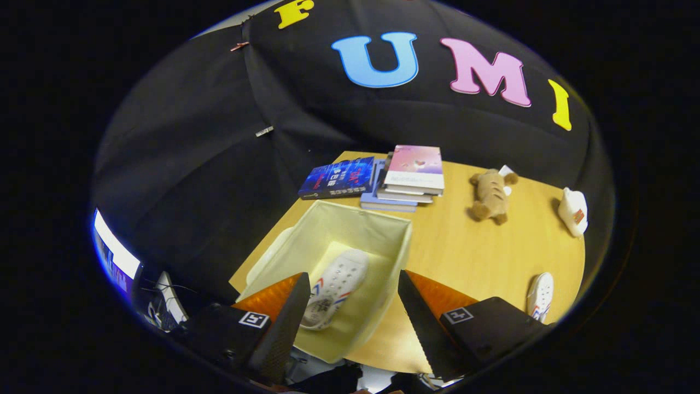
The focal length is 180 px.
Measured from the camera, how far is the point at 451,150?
64.9cm

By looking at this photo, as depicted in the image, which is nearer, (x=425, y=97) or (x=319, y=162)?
(x=425, y=97)

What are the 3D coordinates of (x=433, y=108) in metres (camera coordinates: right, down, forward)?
(0.296, -0.417, 0.541)

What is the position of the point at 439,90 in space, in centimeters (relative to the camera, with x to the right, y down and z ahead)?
(30.7, -47.4, 46.8)

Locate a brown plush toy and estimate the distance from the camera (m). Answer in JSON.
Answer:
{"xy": [492, 196], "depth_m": 0.395}

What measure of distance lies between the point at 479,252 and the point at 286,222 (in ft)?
1.927

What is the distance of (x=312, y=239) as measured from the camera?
35.9 cm

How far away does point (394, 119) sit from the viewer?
0.653 m

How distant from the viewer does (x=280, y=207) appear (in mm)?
1018

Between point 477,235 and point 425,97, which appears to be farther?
point 425,97

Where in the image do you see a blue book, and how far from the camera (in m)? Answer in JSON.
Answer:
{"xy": [338, 178], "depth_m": 0.604}

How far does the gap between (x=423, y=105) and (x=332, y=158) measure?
590mm

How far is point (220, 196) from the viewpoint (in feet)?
2.209

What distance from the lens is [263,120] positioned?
781 mm

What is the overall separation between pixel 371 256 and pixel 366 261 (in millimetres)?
32

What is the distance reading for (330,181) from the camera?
0.605 m

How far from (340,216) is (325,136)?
688 mm

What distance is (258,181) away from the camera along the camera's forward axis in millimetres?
856

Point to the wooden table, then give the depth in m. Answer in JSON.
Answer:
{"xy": [465, 256], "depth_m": 0.357}

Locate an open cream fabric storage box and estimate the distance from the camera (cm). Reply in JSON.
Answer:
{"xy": [383, 230], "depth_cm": 31.3}

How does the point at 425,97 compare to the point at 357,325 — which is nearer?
the point at 357,325
